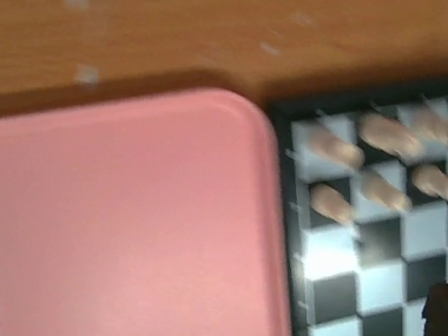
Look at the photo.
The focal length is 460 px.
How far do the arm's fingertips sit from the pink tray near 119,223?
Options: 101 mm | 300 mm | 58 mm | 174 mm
174 mm
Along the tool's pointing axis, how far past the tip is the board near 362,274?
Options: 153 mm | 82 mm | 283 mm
153 mm
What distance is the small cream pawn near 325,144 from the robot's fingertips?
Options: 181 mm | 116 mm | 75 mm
181 mm
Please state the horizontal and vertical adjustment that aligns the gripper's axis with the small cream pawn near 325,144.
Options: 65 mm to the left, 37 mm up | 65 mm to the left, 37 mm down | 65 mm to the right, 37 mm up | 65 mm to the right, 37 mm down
65 mm to the right, 37 mm down
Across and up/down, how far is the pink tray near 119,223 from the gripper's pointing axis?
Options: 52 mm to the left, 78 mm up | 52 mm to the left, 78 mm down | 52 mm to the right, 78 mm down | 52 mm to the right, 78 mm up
52 mm to the left, 78 mm down
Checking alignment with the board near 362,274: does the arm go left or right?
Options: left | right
right
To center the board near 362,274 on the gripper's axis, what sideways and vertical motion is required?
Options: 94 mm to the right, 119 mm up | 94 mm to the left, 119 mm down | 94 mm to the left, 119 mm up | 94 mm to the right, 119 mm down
94 mm to the right, 119 mm down
